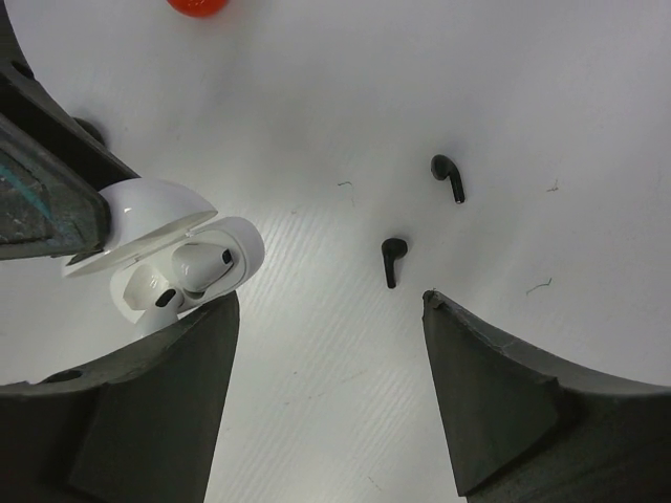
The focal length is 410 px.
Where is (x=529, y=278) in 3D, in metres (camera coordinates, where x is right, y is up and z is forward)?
(0.119, -0.015, 0.248)

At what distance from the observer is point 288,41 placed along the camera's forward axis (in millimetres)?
261

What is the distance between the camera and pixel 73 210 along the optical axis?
0.315 feet

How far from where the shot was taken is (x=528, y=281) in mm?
248

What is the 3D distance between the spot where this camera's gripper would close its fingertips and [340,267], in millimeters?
124

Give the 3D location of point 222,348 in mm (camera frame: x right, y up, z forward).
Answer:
(-35, -29, 126)

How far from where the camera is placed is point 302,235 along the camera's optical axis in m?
0.28

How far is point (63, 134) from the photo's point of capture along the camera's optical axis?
4.68 inches

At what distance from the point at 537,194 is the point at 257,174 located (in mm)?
177

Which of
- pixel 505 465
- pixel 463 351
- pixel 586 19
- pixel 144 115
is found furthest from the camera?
pixel 144 115

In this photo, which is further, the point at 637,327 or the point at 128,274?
the point at 637,327

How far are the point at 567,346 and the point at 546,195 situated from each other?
0.09 meters

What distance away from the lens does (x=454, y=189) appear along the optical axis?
0.25 meters

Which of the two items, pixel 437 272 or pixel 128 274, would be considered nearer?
pixel 128 274

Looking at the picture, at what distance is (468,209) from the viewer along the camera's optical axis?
25.1cm

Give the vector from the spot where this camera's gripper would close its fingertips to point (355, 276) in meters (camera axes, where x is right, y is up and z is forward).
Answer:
(0.015, 0.001, 0.122)

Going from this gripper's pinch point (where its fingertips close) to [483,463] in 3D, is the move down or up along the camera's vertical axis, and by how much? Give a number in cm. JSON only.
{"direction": "down", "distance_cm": 3.0}

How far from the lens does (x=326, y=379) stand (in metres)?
0.29

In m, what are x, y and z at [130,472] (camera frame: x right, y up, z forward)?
(-0.036, -0.039, 0.072)

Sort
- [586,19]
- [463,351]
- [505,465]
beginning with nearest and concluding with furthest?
[505,465]
[463,351]
[586,19]

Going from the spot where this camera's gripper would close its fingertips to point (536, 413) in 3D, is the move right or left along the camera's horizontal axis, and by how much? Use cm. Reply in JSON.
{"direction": "right", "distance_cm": 3.5}

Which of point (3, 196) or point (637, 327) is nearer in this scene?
point (3, 196)

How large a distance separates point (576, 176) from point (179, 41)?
269 mm

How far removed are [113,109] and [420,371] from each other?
0.28 m

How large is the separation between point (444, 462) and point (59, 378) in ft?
0.87

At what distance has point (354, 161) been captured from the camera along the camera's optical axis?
0.26 metres

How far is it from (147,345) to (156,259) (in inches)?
1.17
